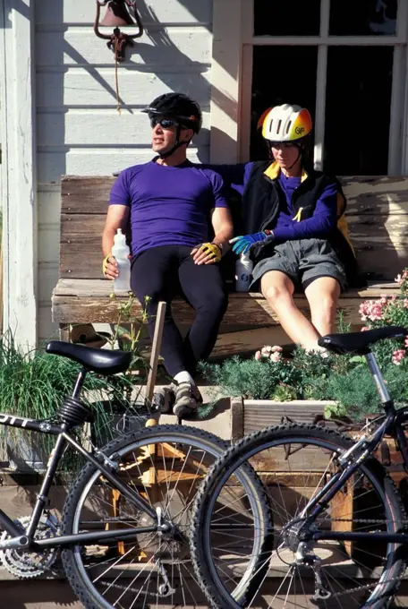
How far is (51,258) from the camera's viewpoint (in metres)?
11.3

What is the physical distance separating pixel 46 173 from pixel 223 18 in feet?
4.75

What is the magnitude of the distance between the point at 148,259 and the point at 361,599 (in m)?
3.34

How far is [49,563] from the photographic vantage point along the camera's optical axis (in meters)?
6.72

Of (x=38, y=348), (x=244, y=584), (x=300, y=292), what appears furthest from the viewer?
(x=300, y=292)

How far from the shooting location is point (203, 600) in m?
6.91

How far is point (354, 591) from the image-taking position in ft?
21.7

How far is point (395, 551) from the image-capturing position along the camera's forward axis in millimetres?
6465

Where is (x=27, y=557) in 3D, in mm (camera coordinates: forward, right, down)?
(6758, -654, 935)

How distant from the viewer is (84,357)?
21.4 ft

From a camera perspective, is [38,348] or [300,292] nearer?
[38,348]

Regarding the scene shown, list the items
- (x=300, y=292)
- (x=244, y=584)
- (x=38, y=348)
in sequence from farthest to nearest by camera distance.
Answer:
(x=300, y=292) > (x=38, y=348) > (x=244, y=584)

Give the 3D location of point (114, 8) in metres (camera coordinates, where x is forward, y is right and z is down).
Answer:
(10.45, -0.51, -1.69)

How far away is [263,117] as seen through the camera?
413 inches

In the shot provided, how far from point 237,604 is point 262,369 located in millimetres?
2060

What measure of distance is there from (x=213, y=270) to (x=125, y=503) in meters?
2.70

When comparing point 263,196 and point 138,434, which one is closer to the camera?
point 138,434

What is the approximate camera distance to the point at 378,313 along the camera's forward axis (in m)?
8.77

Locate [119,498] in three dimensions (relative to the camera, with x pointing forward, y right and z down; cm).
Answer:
(703, -33, 75)

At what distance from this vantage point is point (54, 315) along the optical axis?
9.79 m

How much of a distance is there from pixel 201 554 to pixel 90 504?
914mm

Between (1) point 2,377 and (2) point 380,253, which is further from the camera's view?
(2) point 380,253

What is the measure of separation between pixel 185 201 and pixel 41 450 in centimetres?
307
